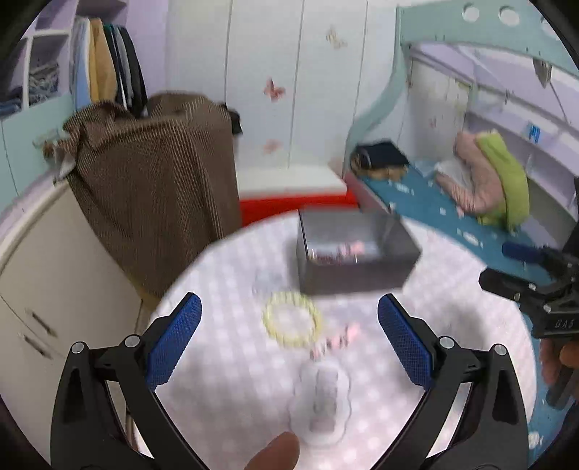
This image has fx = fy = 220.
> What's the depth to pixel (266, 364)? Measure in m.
0.192 metres
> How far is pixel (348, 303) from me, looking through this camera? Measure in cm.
25.5 centimetres
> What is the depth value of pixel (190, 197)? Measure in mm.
560 millimetres
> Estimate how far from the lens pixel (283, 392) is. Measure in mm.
170 millimetres
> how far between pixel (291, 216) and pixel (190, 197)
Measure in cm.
32.8 centimetres
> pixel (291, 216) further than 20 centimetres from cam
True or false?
True
